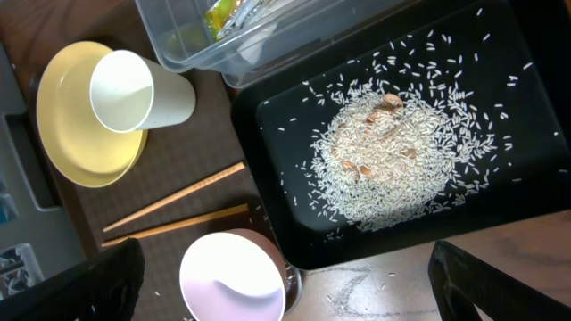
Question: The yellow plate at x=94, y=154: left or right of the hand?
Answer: Left.

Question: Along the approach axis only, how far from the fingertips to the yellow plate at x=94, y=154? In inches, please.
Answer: 11.2 in.

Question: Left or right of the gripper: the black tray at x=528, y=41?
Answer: Right.

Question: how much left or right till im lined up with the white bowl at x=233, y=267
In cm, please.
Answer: 5.9 cm left.

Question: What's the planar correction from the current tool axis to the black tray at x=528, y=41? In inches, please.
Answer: 7.9 in right; 2.4 in up.

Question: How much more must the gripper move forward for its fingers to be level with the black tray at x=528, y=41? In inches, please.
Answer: 7.2 in.

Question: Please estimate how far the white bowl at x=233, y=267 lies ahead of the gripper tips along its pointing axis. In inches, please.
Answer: 7.2 in.

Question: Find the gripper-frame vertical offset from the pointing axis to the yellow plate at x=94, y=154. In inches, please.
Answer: 3.4 in down.

